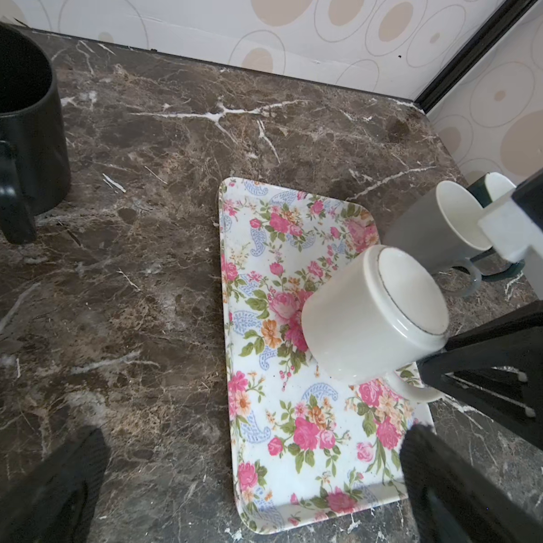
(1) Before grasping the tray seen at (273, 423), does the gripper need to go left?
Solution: no
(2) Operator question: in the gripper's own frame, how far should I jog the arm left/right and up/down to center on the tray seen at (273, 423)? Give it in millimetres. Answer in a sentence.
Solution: The gripper should go 20 mm to the right and 134 mm down.
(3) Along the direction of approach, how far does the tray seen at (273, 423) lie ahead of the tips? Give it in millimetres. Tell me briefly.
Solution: Close to 114 mm.
